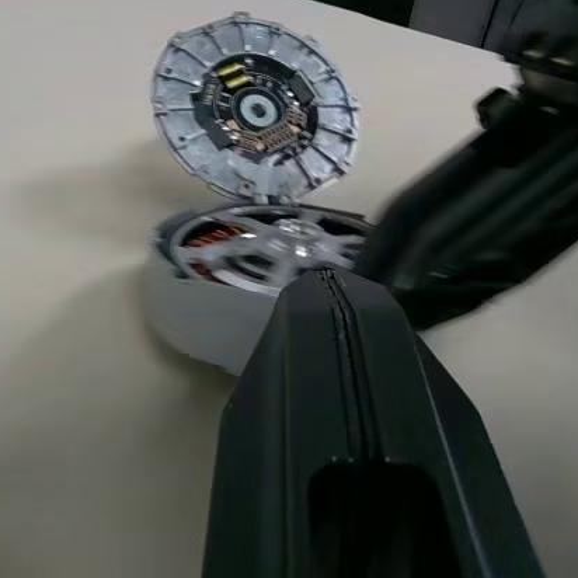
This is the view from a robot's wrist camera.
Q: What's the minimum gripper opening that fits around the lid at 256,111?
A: About 0.079 m.
